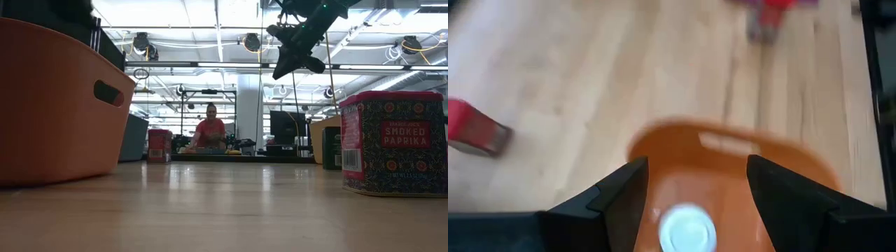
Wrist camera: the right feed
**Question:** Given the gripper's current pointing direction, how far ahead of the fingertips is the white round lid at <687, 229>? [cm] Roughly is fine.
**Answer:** about 5 cm

